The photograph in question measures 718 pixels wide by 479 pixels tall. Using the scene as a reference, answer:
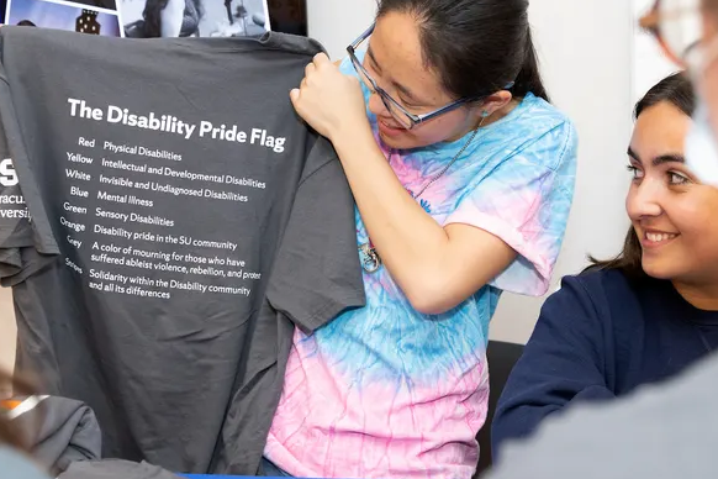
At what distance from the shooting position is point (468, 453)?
75.8 inches

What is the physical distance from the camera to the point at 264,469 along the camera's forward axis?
196 cm

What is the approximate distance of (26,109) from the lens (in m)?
1.93

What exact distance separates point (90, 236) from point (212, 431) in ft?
1.37

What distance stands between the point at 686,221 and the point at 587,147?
4.21ft

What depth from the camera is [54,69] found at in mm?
1949

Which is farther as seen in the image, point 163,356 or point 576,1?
point 576,1

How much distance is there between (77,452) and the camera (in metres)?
1.61

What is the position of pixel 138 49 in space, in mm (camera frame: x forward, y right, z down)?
(2004, -409, -352)

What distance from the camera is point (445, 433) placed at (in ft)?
6.12

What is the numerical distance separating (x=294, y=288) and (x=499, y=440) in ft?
1.45

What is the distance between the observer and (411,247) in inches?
72.5

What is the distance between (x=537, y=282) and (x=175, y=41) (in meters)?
0.81

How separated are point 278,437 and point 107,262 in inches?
17.3

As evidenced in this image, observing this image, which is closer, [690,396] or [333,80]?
[690,396]

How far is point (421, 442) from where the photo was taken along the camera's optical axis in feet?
6.07

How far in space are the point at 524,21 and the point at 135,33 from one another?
1419 mm

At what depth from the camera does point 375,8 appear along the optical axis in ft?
10.1

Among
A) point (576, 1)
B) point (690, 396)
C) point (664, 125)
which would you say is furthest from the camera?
point (576, 1)

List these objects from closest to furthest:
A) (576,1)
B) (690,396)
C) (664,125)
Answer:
(690,396), (664,125), (576,1)

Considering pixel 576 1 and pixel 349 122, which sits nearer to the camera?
pixel 349 122

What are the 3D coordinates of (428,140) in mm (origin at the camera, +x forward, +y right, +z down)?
(1992, 129, -184)

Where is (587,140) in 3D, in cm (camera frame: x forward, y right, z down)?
(297, 63, -27)
